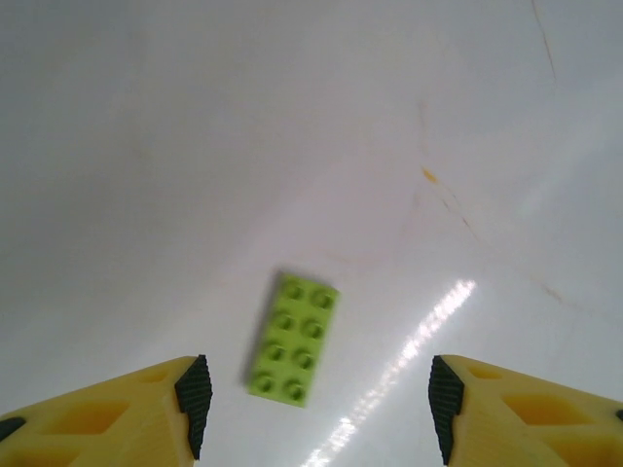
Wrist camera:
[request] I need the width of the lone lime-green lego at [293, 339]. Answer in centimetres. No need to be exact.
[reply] ~4 centimetres.
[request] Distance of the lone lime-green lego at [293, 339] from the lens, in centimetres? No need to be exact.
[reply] ~20 centimetres.
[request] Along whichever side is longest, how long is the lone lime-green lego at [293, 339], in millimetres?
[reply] ~65 millimetres.
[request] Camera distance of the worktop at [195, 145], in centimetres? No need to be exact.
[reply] ~21 centimetres.
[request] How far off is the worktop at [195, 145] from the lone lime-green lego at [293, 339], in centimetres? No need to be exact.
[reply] ~12 centimetres.
